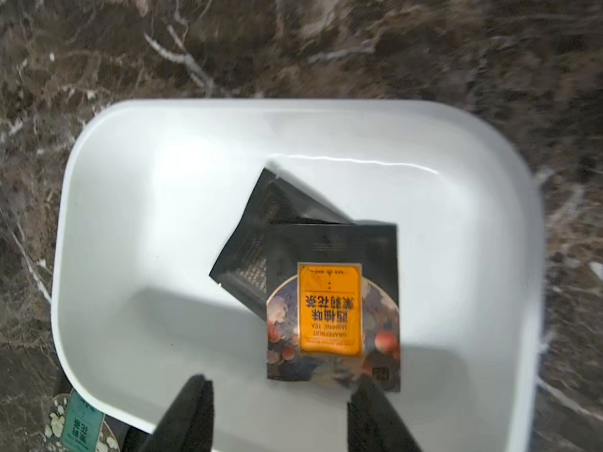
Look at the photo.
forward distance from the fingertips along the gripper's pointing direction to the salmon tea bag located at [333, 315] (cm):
8.5
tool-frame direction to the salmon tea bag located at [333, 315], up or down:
down
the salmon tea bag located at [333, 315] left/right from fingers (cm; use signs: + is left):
-3.2
